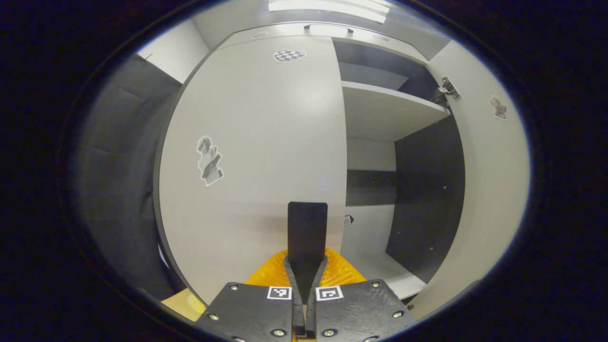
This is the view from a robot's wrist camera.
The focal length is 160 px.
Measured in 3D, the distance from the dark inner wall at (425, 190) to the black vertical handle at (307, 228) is 357 mm.
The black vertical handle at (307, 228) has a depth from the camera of 108 mm.
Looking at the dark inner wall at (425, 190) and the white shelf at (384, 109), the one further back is the dark inner wall.
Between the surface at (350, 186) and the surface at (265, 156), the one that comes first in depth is the surface at (265, 156).
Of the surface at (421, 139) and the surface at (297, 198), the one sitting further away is the surface at (421, 139).
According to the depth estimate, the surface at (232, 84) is 157 mm from the camera.
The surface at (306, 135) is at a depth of 147 mm.
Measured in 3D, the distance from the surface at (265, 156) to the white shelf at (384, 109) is 252 mm.
